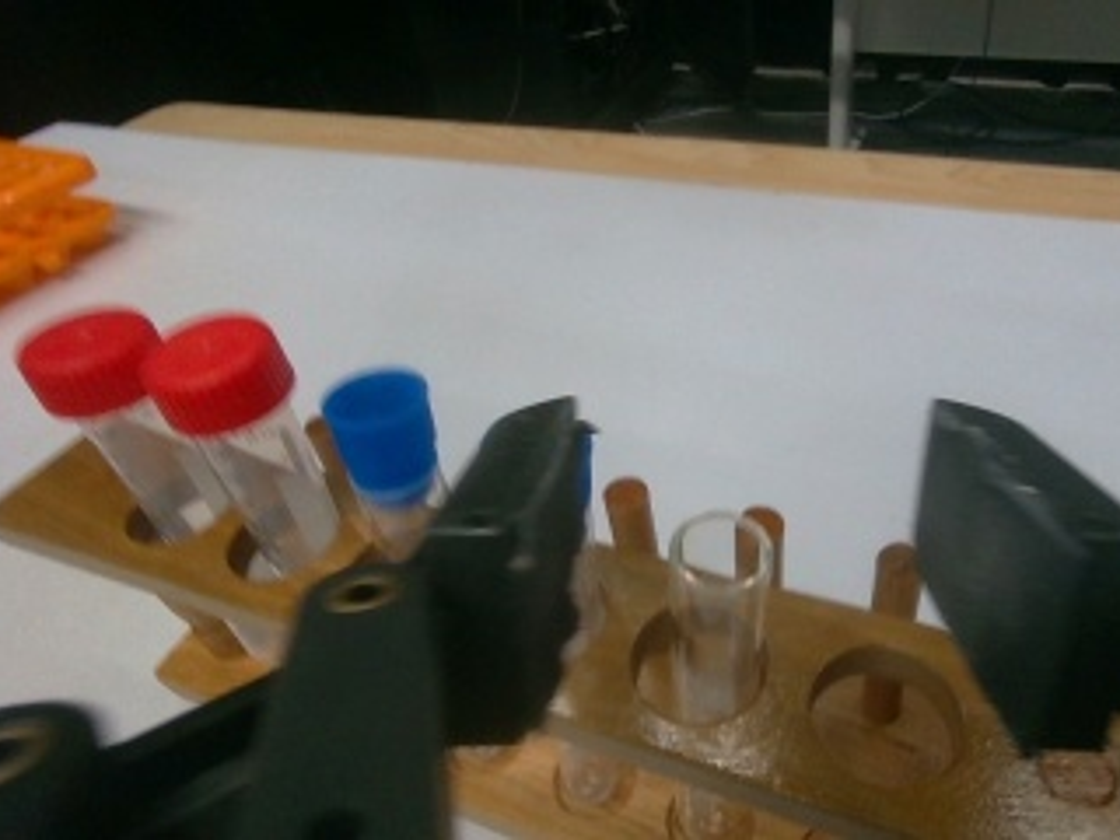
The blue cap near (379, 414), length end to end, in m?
0.022m.
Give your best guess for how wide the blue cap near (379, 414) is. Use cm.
1.4cm.
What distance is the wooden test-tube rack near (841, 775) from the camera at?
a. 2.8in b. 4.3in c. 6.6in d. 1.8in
b
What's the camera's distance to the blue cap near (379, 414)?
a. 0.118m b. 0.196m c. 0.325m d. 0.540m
a
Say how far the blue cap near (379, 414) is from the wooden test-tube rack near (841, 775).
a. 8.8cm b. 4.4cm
a
